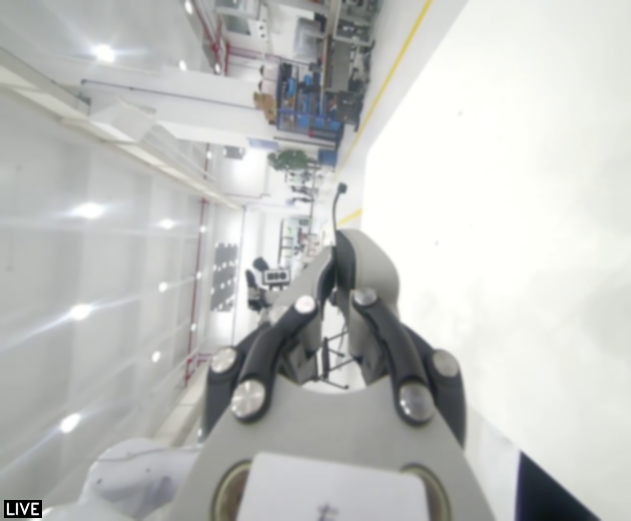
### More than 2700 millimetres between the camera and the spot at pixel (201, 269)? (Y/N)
Y

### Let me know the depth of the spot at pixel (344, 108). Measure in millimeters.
3726

